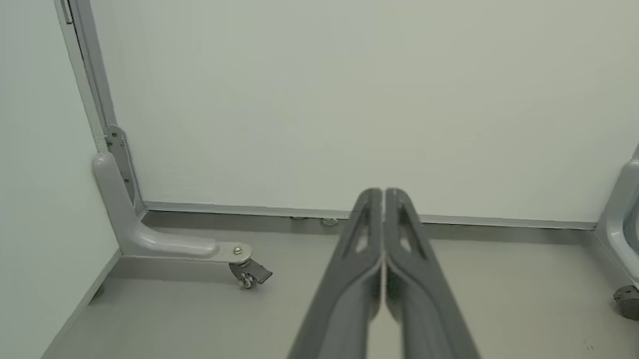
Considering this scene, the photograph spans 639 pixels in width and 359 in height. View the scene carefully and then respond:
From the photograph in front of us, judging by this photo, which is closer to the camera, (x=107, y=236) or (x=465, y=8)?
(x=465, y=8)

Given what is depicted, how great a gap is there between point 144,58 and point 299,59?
0.24m

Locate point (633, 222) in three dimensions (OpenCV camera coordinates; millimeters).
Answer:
(648, 89, 747)

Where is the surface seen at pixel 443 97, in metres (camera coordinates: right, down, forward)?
(0.212, -0.139, 0.663)

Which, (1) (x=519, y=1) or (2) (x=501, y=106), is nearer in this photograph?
(1) (x=519, y=1)

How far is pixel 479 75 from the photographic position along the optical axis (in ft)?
2.10

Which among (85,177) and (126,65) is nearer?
(85,177)

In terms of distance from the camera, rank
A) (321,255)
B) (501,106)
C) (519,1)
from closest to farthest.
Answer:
1. (519,1)
2. (501,106)
3. (321,255)

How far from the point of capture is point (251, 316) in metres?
0.69

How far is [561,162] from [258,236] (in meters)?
0.62

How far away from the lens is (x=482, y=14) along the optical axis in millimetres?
591

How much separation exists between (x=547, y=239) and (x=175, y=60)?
2.711ft

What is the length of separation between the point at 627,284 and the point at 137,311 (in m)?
0.89

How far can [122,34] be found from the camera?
646 mm

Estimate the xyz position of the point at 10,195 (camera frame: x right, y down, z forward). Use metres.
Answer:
(-0.333, 0.017, 0.468)

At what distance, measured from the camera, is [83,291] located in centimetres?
60.9

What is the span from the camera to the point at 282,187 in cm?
77.8

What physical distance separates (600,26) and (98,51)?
0.79 metres

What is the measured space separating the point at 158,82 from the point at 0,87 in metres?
0.26

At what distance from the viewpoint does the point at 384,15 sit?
23.75 inches

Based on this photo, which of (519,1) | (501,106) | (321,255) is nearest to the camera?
(519,1)

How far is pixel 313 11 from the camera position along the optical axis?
1.993 feet

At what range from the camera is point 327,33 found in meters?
0.62
